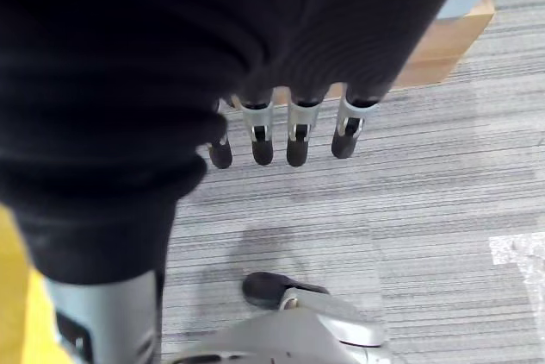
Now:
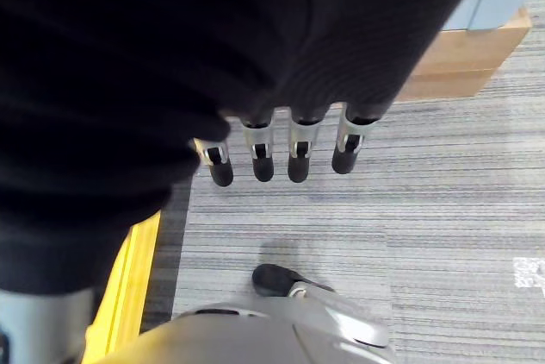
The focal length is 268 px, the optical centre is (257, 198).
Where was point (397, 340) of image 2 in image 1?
[390, 329]
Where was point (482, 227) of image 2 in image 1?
[458, 211]
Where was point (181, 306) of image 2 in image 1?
[169, 327]
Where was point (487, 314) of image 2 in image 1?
[470, 294]
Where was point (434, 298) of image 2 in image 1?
[420, 284]
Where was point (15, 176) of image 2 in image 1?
on the gripper
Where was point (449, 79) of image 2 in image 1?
[416, 68]
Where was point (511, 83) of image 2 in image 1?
[475, 67]
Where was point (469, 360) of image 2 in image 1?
[458, 340]
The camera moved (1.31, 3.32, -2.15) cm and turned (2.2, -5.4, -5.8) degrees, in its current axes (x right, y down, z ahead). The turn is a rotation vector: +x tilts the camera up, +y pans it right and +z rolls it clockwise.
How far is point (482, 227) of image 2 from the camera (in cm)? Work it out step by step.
Same point in image 1: (458, 211)
Lens distortion: small
With the camera's turn undone = (458, 211) rotated by (-2.2, 5.4, 5.8) degrees = (498, 246)
Disparity in y = 246 - 227 = 19 px
Pixels from centre = 246 - 198 = 48 px
Depth = (focal length * move down - pixels from centre * move ahead) / disparity = (268 * 3.32 - 48 * (-2.15)) / 19 = (889.76 - (-103.2)) / 19 = 992.96 / 19 = 52.3 cm
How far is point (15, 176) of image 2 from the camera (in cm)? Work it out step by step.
Same point in image 1: it moves with the camera, so can't triangulate
Depth by eye: about 4.8 cm
